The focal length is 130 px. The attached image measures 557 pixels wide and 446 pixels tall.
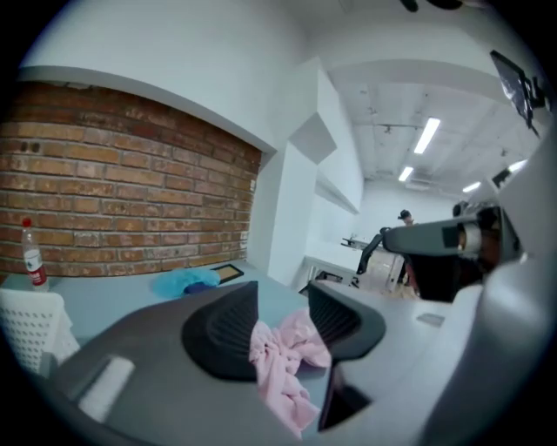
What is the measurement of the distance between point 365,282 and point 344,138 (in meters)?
2.619

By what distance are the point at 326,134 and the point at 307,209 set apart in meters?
0.517

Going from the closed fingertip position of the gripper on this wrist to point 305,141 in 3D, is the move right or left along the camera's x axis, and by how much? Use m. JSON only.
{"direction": "right", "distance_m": 0.140}

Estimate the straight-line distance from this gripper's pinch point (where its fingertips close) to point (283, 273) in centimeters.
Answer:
78.0

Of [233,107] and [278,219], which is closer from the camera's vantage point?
[233,107]

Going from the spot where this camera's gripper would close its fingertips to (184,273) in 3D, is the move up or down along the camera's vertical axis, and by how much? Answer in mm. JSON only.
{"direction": "down", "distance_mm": 156}

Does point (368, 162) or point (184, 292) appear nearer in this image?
point (184, 292)

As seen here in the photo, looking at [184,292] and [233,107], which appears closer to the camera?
[184,292]

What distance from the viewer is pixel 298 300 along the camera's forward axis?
471mm

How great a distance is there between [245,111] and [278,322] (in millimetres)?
824

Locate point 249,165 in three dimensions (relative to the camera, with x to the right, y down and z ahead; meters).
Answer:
(-0.178, -0.301, 0.723)

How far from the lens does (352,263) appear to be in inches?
37.51

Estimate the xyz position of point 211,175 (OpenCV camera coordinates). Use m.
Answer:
(-0.322, -0.196, 0.565)

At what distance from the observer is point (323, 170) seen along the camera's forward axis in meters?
1.174

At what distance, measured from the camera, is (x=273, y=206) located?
0.696 m

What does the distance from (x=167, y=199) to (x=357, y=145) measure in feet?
12.427

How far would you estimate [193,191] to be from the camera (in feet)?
1.675

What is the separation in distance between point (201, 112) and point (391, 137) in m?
3.550

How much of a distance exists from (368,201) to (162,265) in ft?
19.127

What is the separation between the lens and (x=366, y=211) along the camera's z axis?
4597mm

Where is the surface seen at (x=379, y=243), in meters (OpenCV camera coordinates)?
(1.509, 0.407, 1.706)

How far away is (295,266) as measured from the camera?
93.3 centimetres

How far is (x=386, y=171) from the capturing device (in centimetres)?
378.4

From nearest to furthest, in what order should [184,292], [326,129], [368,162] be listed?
[184,292], [326,129], [368,162]

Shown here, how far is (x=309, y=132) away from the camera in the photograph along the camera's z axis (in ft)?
2.169

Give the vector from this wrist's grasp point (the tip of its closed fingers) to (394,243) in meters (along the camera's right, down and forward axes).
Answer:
(0.113, -0.025, 0.002)

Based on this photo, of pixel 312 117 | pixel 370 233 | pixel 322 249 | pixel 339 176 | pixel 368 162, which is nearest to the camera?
pixel 312 117
